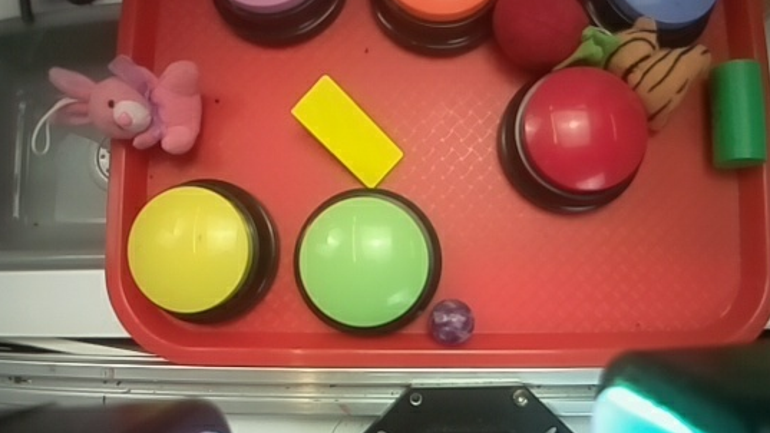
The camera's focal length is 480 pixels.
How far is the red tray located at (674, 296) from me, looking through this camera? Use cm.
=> 28.7 cm
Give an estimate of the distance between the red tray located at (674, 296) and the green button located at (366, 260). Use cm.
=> 19.0 cm
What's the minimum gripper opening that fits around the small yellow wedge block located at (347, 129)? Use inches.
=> 1.2 in
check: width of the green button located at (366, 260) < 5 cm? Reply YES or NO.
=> NO
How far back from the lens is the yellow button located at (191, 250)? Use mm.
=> 255 mm
